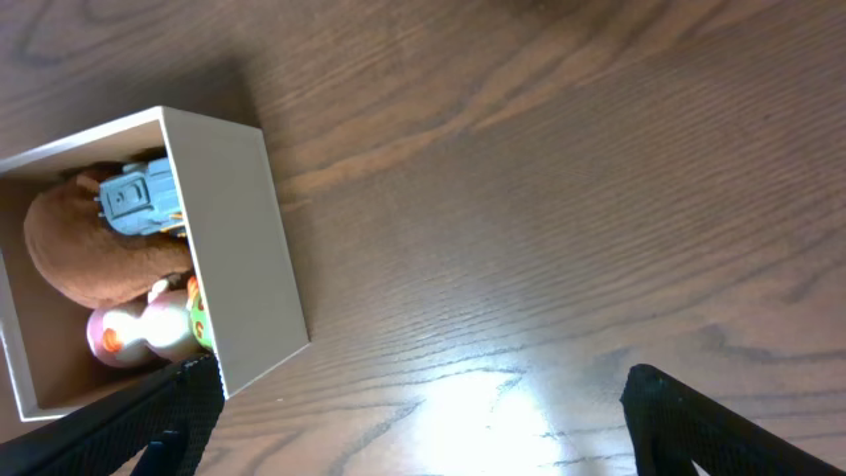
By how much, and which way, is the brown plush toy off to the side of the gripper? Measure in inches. left: 9.5
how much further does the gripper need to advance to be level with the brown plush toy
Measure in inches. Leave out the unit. 8.2
